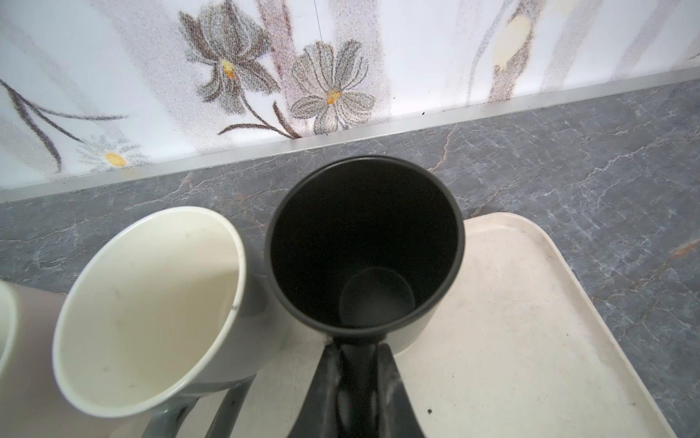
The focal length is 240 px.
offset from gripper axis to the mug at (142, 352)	left 10.8 centimeters; down 2.4 centimeters
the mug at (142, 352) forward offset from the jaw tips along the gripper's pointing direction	1.8 centimeters
